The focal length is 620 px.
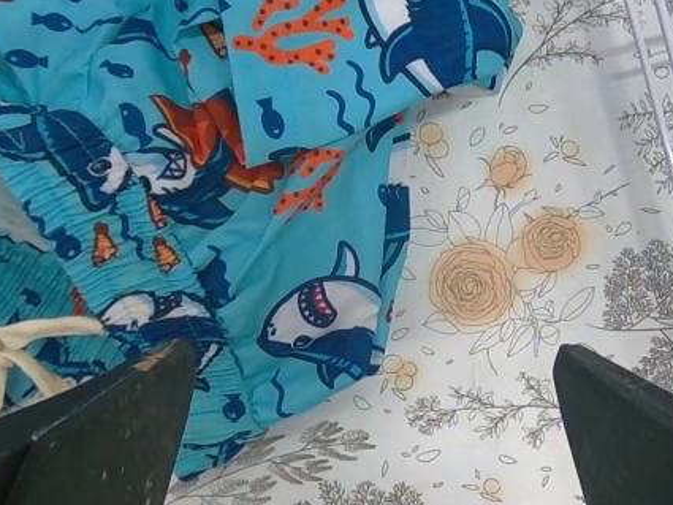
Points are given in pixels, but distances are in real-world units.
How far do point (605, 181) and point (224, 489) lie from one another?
226 millimetres

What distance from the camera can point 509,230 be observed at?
0.921 ft

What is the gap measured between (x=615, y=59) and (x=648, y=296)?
0.110m

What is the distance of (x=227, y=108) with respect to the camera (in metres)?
0.250

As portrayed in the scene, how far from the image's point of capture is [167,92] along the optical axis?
0.259 metres

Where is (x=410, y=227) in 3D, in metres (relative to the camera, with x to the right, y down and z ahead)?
(0.034, -0.012, 0.285)

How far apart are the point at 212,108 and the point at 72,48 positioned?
74 mm

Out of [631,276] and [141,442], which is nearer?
[141,442]

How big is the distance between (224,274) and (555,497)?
0.586 feet

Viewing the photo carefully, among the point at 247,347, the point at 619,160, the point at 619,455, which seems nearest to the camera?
the point at 619,455

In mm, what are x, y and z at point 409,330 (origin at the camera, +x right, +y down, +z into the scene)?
(34, 36, 283)

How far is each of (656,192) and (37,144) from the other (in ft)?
0.850

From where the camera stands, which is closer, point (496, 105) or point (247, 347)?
point (247, 347)

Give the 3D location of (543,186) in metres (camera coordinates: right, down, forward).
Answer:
(0.095, -0.030, 0.280)

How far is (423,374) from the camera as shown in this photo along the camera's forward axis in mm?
281

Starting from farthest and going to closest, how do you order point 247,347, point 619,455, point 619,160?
1. point 619,160
2. point 247,347
3. point 619,455

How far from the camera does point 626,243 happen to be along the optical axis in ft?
0.903

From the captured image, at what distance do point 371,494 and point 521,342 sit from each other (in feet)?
0.322

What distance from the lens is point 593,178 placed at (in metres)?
0.278

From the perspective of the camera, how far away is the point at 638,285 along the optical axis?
27.4 centimetres

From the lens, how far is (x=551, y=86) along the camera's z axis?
0.927 feet

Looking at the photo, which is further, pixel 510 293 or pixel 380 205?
pixel 510 293

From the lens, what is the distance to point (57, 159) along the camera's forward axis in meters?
0.237
